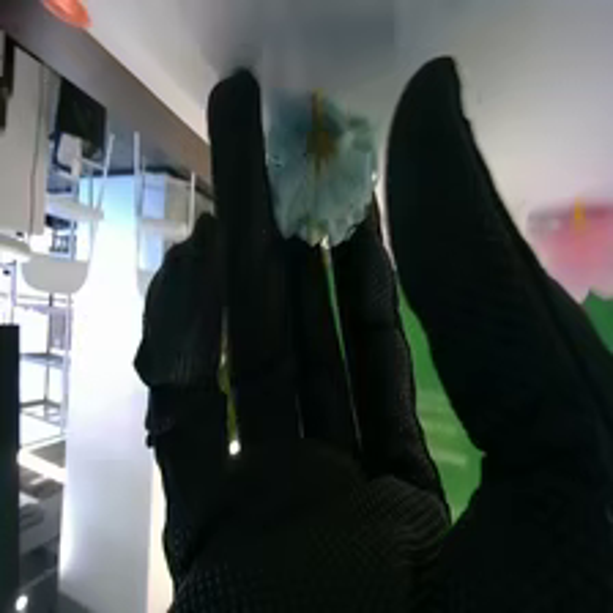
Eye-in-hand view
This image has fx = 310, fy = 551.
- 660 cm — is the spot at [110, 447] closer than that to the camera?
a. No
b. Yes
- b
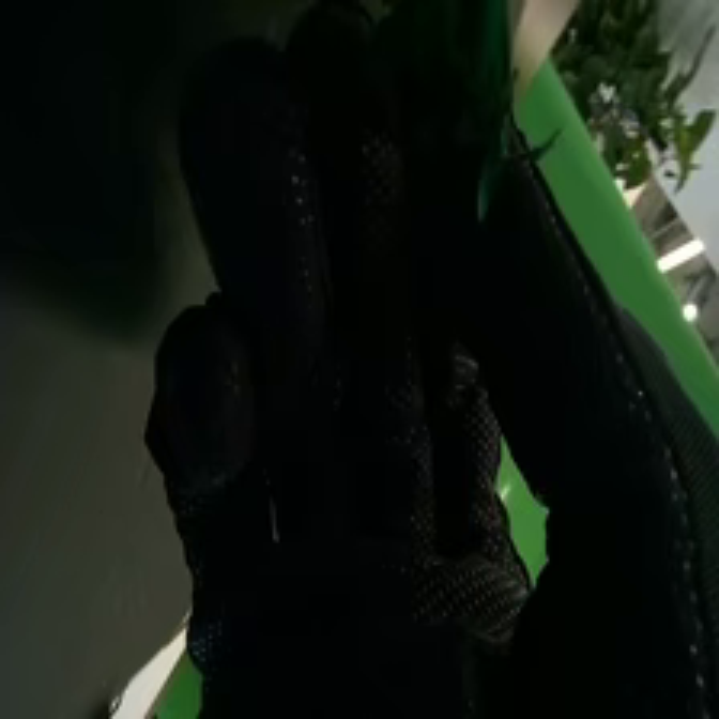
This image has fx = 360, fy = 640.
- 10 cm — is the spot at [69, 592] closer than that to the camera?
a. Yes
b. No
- b
